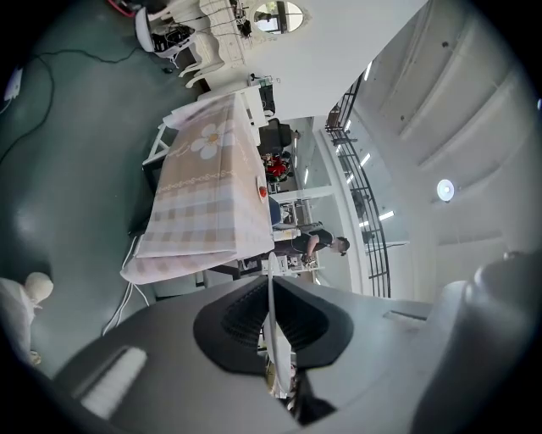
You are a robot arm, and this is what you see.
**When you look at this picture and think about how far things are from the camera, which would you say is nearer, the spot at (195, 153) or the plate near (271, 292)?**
plate near (271, 292)

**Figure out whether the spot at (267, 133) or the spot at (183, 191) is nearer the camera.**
spot at (183, 191)

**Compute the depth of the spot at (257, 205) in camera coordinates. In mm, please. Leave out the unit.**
580

